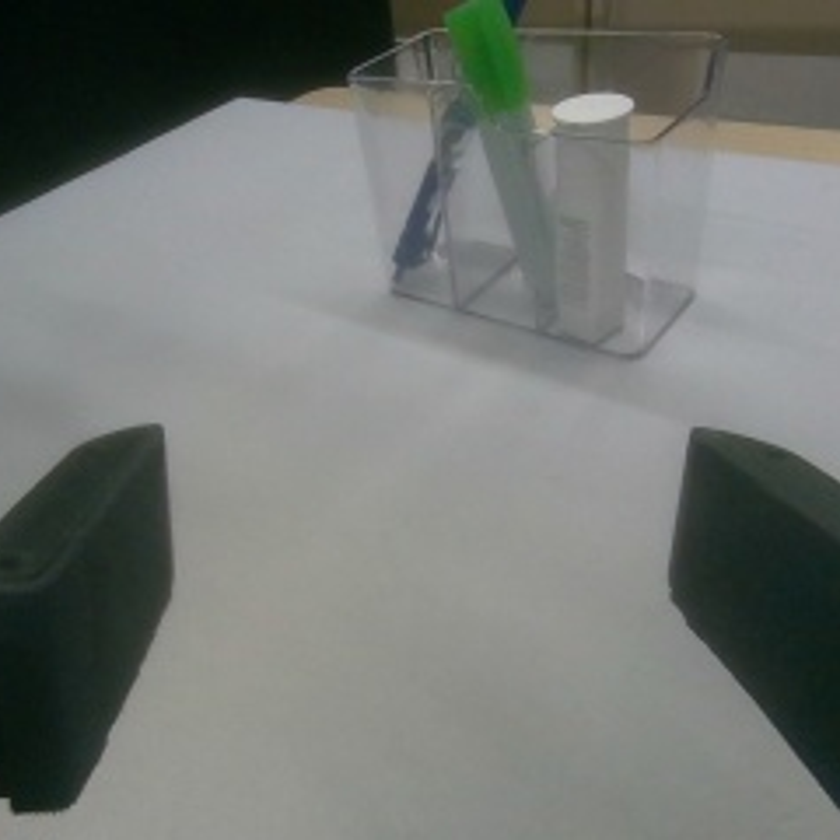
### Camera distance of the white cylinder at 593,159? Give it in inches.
The white cylinder at 593,159 is at a depth of 9.8 in.

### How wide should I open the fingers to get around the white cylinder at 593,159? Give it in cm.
To grasp the white cylinder at 593,159, the gripper must open about 2.5 cm.

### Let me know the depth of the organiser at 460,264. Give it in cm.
The organiser at 460,264 is at a depth of 32.2 cm.

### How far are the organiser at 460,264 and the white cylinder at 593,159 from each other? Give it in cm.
The distance of the organiser at 460,264 from the white cylinder at 593,159 is about 8.2 cm.

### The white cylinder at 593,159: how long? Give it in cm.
Lengthwise, the white cylinder at 593,159 comes in at around 8.9 cm.

